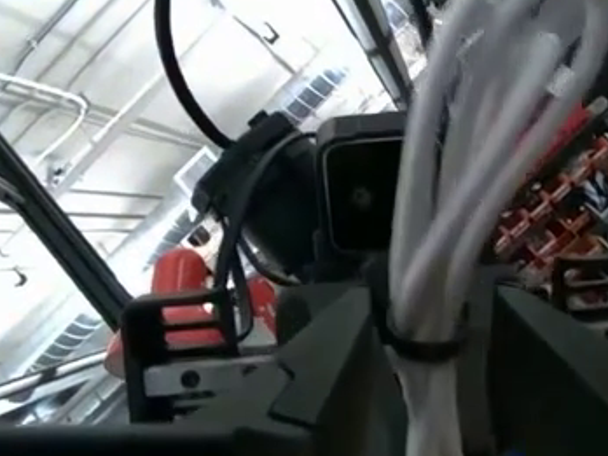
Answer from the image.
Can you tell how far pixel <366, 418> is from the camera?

9.2 cm

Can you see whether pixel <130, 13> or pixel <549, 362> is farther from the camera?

Pixel <130, 13>

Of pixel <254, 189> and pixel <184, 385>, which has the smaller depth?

Pixel <184, 385>

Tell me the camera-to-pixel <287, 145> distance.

27.5 cm

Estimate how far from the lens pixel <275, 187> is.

27.1 cm

